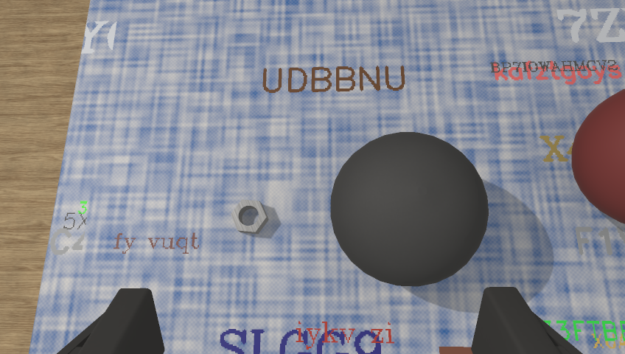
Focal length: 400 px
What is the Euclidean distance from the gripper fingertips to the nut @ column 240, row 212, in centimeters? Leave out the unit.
12.8
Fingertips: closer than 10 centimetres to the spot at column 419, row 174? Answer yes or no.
yes
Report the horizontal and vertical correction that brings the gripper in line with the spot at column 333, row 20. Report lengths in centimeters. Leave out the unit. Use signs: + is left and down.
-1.0, -4.6
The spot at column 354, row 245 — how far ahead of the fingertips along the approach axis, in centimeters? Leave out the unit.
6.7
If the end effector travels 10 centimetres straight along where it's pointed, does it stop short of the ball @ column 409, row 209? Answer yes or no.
no
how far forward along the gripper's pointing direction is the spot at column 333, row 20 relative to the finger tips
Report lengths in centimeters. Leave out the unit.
19.5
